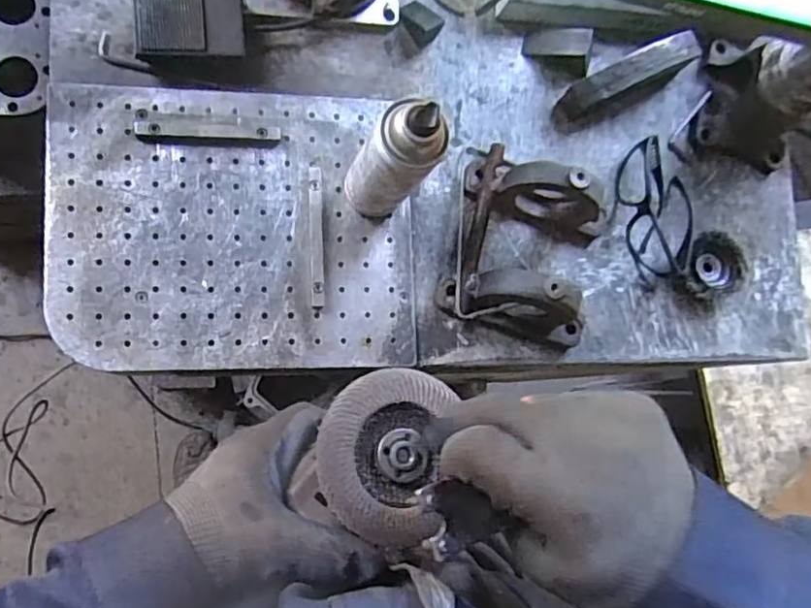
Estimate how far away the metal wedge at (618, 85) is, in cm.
65.3
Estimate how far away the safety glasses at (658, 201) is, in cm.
65.3
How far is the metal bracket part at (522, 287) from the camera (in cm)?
59.4
